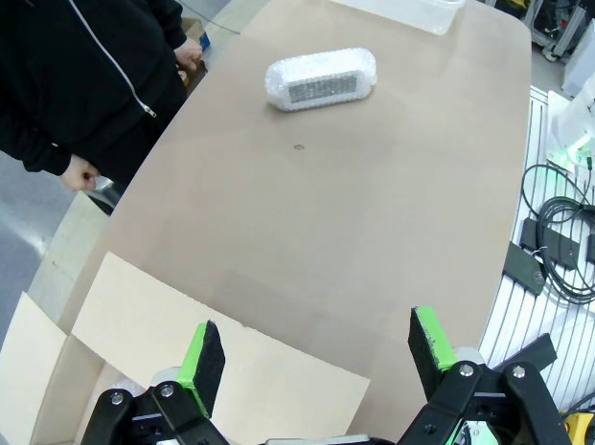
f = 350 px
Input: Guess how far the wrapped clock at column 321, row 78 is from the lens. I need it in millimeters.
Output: Measured from the camera, the wrapped clock at column 321, row 78 is 494mm away.
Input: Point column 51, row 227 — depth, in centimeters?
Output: In this image, the depth of point column 51, row 227 is roughly 156.3cm.
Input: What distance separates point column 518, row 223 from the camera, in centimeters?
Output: The range from the camera to point column 518, row 223 is 60.2cm.
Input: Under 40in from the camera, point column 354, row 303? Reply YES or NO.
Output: YES
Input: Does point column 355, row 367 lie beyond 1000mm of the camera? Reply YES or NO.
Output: NO
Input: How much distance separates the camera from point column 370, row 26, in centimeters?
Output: The z-distance from the camera to point column 370, row 26 is 62.2cm.
